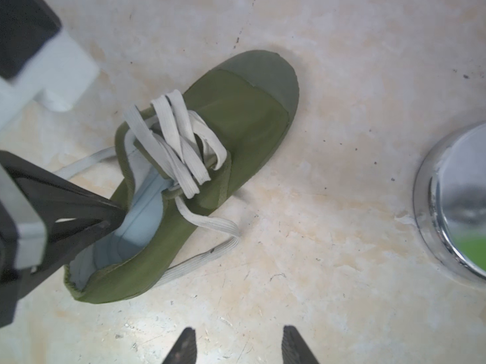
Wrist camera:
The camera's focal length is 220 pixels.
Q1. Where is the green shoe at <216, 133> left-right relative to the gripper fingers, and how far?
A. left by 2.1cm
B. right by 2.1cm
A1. A

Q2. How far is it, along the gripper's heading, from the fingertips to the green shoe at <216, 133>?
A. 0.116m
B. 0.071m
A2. A

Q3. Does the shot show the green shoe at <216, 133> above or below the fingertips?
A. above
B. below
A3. A

